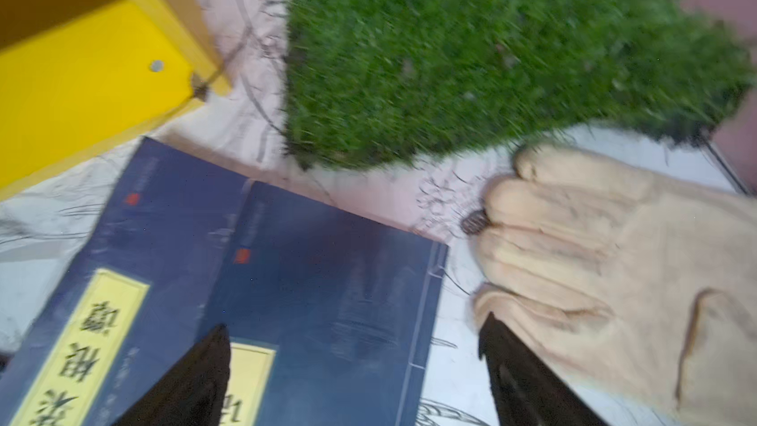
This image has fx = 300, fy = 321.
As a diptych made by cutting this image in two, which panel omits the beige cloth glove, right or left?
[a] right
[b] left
b
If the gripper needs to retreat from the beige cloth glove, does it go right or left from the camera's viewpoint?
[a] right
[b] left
b
